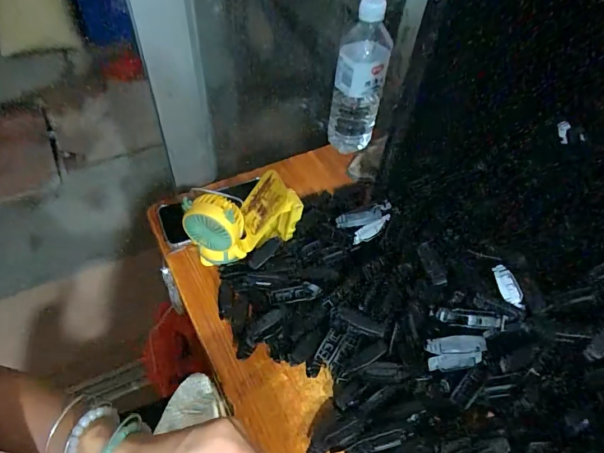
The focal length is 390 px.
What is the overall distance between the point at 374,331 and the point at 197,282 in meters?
0.220

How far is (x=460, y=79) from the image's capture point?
45.2cm

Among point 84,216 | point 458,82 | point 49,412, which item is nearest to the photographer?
point 49,412

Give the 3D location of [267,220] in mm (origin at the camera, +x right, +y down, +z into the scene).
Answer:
(-43, -5, 450)

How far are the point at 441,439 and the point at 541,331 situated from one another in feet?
0.457

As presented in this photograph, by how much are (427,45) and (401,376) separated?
33.5cm

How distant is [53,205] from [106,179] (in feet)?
0.740

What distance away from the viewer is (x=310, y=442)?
36.5 centimetres

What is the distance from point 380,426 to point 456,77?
361mm

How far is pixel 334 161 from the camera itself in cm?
67.0

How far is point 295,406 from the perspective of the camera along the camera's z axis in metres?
0.389

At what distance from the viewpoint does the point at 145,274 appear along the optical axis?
123.4 centimetres

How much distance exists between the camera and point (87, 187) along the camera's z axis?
146.4cm

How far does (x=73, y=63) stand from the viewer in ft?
5.995

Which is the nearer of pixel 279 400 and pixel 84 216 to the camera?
pixel 279 400

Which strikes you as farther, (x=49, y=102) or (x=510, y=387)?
(x=49, y=102)

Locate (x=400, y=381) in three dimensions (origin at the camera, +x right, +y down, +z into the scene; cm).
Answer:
(9.1, 14.9, 37.9)

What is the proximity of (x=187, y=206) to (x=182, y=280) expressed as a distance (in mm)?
112

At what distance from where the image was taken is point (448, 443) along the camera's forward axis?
1.174 feet

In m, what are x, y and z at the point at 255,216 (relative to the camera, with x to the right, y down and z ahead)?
(-0.058, -0.010, 0.467)

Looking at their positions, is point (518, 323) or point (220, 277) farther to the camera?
point (220, 277)

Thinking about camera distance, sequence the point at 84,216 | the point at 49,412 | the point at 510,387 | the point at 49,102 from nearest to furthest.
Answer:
the point at 49,412, the point at 510,387, the point at 84,216, the point at 49,102

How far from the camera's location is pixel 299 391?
39.9 centimetres
